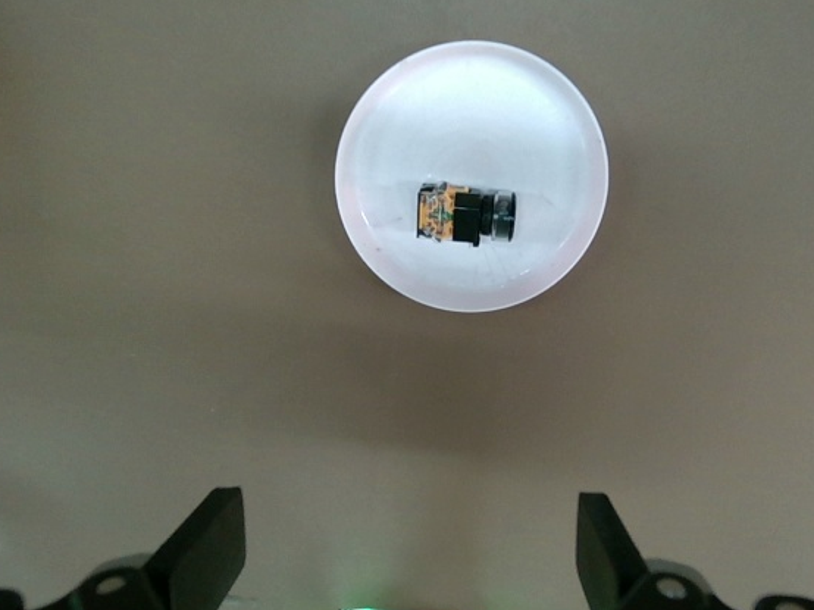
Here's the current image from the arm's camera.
gripper-frame up/down to the plate at (404, 119) (m):
up by 0.15
the plate at (404, 119) left/right from fingers (m):
left by 0.02
remaining TCP advance to the plate at (404, 119) (m):
0.24
